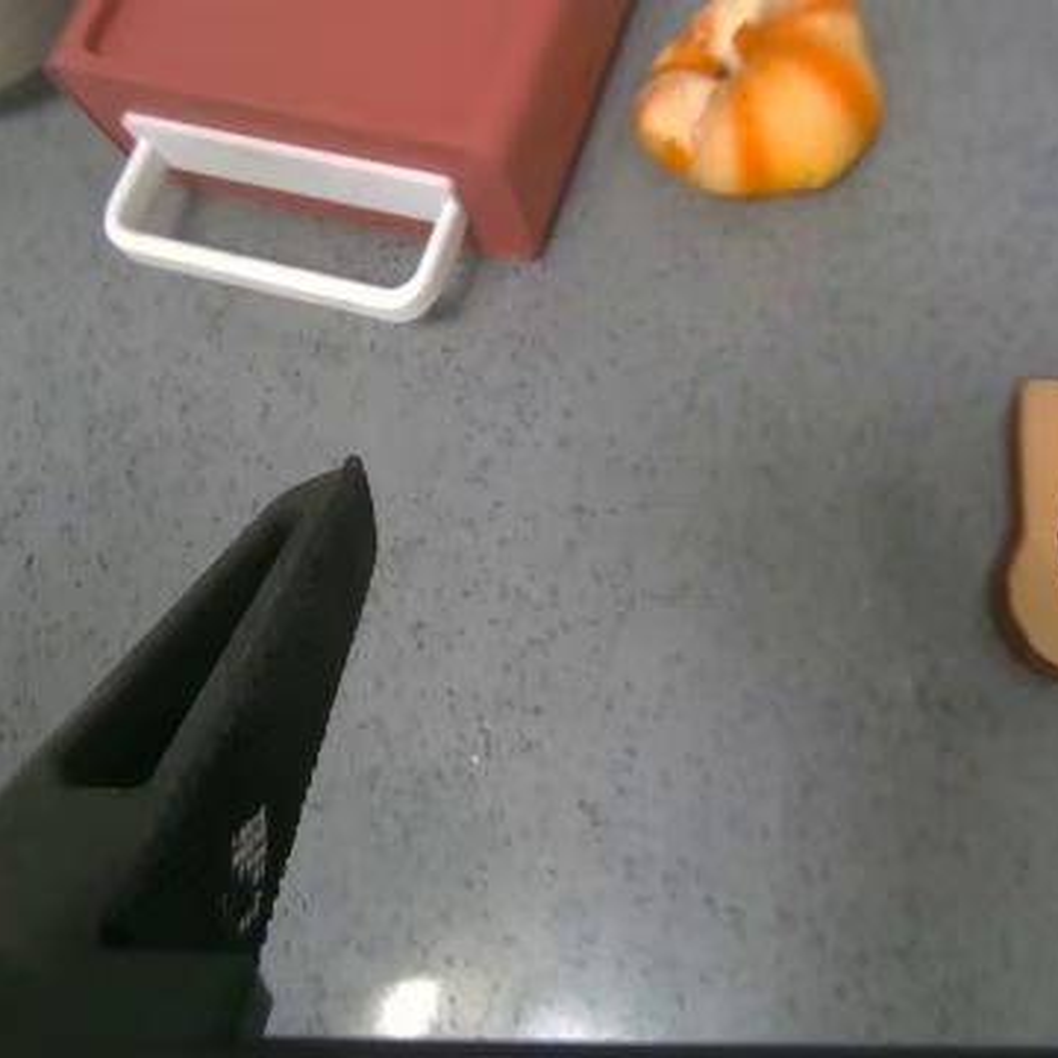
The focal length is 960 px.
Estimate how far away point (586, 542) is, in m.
0.388
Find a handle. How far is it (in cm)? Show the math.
Pixel: (263, 163)
Edge pixels: (271, 291), (300, 147)
Apparent span = √((300 − 271)² + (291 − 147)²) = 147 px
True span ≈ 5.9 cm
Distance = focal length × true span / apparent span = 960 × 5.9 / 147 = 38.5 cm
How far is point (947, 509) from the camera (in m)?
0.378
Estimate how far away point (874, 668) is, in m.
0.364
